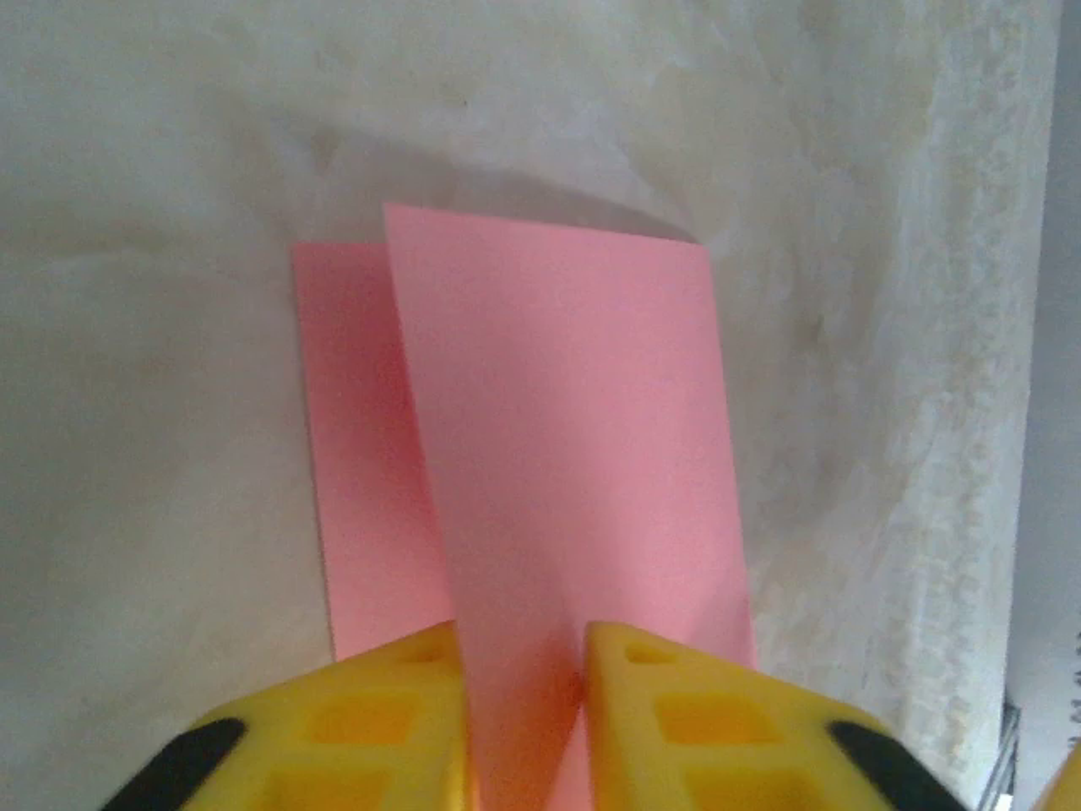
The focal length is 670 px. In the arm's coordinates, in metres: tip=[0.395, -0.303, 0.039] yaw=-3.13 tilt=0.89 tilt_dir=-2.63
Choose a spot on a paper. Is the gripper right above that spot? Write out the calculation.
Paper: at (564, 384)
Spot straight below the gripper: (535, 653)
Gap right in the image ≈ 0.013 m
Gap up in the image ≈ 0.038 m
Image right, in the arm's axes = (cos(yaw), sin(yaw)) = (cos(-3.13), sin(-3.13)) = (-1.000, -0.012)
Image up, in the arm's axes = (-sin(yaw), cos(yaw)) = (0.012, -1.000)
Move = gap right · image right + gap up · image up = 0.013 · (-1.000, -0.012) + 0.038 · (0.012, -1.000) = (-0.013, -0.038) m
New position = tip + move = (0.395, -0.303) + (-0.013, -0.038) = (0.382, -0.341) m
Distance to move = √((-0.013)² + (-0.038)²) = 0.040 m
Lined up (within 0.02 m)? 0.040 ≥ 0.02, so no
